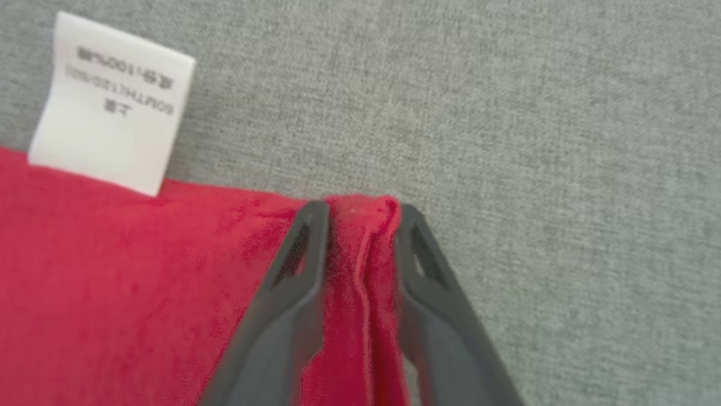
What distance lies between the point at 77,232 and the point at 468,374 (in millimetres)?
81

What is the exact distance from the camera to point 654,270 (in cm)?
11.2

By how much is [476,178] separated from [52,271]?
0.092m

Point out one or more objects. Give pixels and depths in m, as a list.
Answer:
- red hem [356,210]: 0.103 m
- white care label [112,104]: 0.094 m

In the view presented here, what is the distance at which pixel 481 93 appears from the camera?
4.76 inches

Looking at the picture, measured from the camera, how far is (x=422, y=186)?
0.112 m

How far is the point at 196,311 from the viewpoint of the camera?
0.098 m

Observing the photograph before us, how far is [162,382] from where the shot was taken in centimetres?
9.4

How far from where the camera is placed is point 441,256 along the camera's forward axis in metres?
0.085

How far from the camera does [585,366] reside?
10.5cm

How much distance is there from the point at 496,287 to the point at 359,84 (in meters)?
0.056

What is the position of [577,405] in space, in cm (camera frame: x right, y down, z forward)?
(4.4, 4.1, 10.3)

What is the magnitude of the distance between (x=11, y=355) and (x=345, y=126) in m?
0.082

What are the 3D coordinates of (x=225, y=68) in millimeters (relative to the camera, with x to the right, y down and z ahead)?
(-32, -32, 116)

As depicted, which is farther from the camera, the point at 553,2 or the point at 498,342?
the point at 553,2

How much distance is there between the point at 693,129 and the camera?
12.4 cm

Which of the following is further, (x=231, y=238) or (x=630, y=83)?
(x=630, y=83)

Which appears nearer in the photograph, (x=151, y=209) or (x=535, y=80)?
(x=151, y=209)
